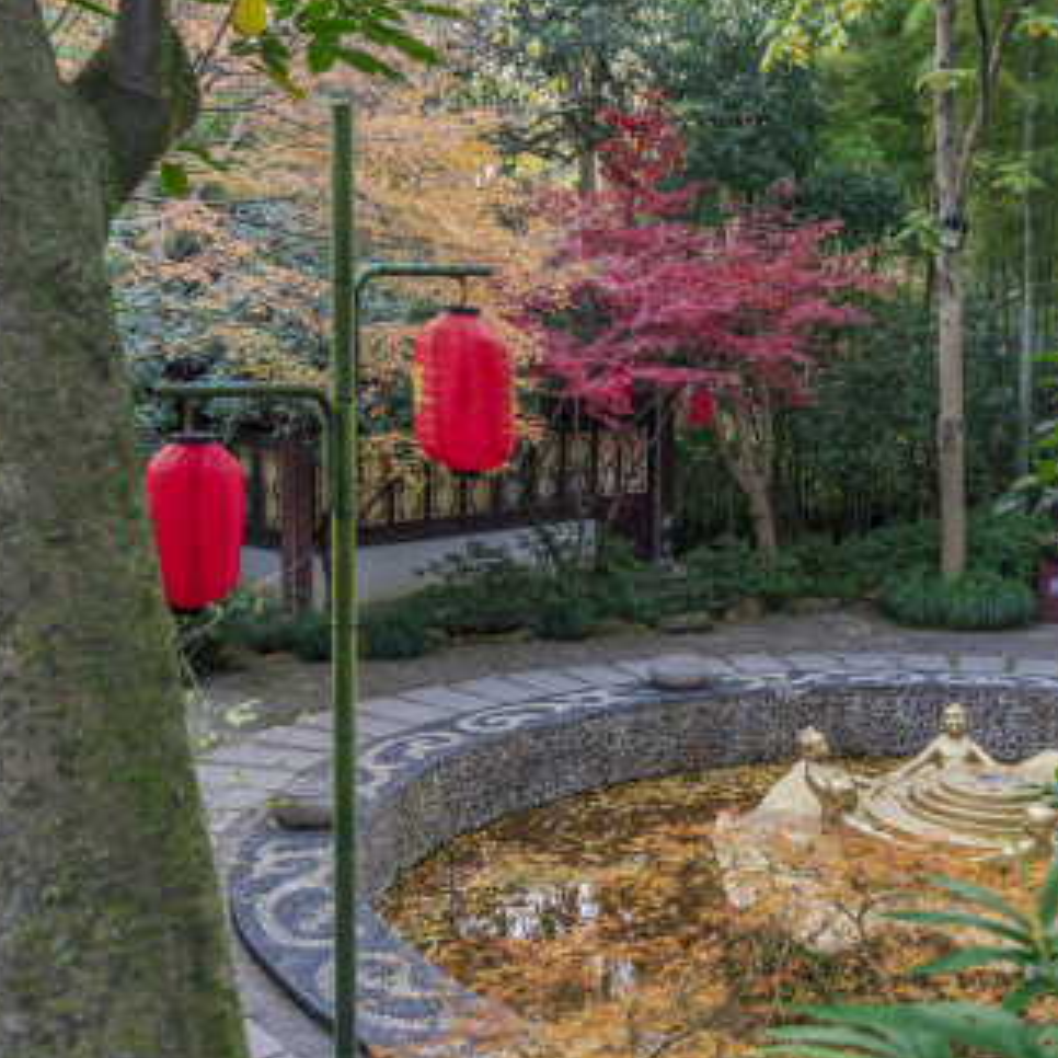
Query: For my lab report, what is the width of the red lantern @ [195, 520]?
Result: 0.24 m
Query: Give the true size of the red lantern @ [195, 520] along its longest axis.
Result: 0.45 m
